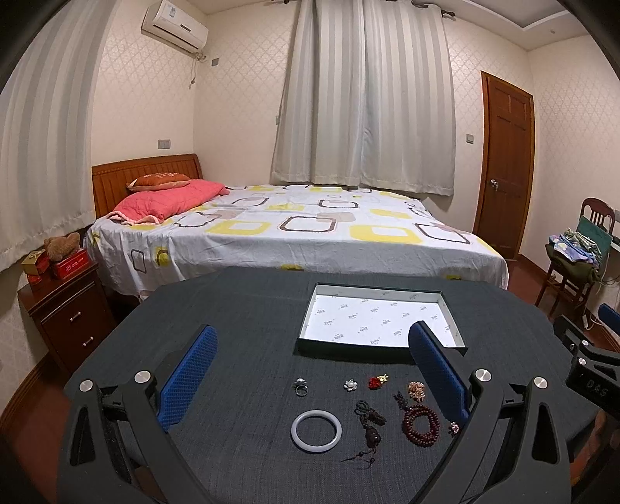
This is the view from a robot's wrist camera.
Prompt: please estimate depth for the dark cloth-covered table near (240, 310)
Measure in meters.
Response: 0.533

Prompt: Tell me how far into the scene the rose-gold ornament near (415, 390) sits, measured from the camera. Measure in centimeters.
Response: 32.1

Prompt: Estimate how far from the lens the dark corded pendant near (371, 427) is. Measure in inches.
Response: 10.4

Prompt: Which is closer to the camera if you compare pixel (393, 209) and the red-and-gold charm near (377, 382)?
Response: red-and-gold charm near (377, 382)

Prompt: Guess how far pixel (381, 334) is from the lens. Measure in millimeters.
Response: 458

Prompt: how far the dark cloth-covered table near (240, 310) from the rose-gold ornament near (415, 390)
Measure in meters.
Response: 0.411

